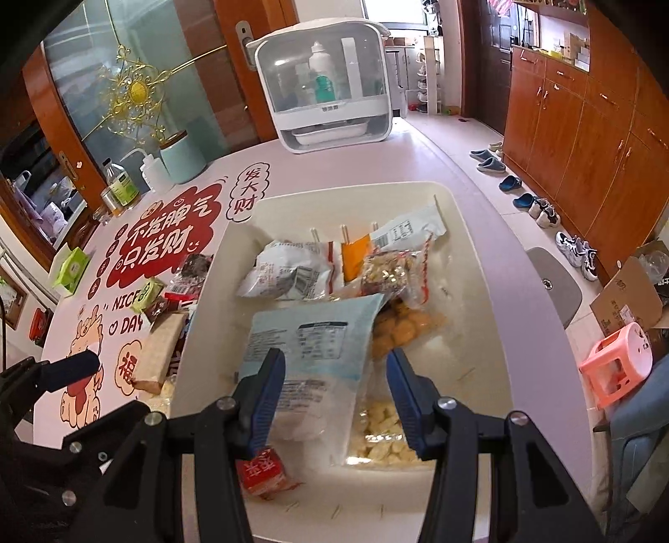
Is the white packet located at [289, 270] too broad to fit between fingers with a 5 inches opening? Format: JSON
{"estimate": false}
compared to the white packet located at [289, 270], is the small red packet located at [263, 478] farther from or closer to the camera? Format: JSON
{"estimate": "closer"}
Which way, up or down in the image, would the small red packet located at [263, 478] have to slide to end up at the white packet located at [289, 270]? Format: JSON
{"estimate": "up"}
